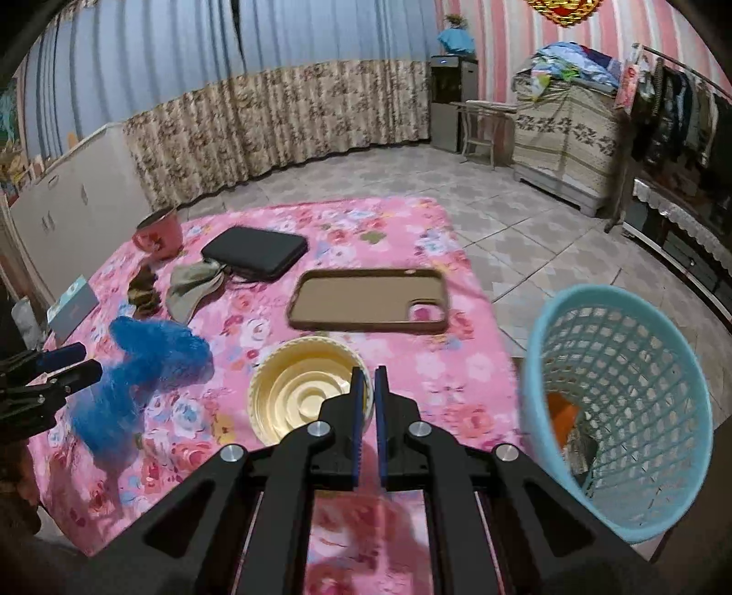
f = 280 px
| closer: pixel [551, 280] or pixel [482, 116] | Pixel [551, 280]. |
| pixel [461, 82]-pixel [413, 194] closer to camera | Pixel [413, 194]. |
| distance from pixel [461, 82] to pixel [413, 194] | 4.9 feet. |
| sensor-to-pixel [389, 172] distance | 6.4 feet. |
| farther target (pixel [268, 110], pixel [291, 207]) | Pixel [268, 110]. |
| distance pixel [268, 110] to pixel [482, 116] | 6.2 feet. |
